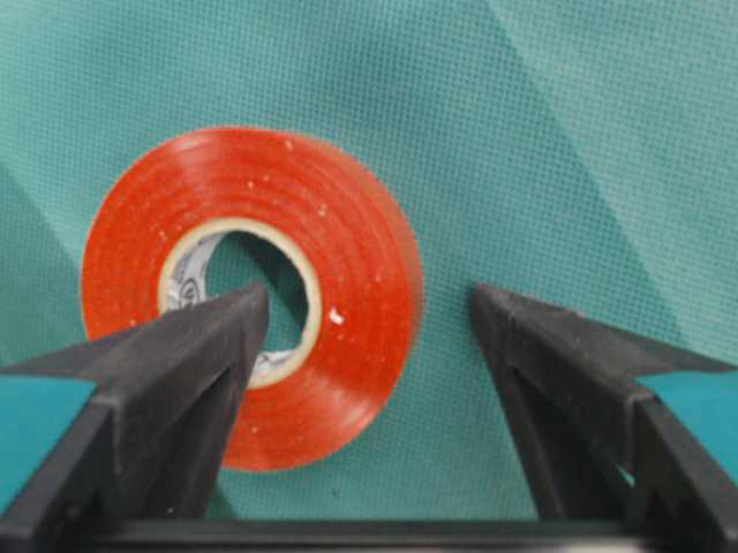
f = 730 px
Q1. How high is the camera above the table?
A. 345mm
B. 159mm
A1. B

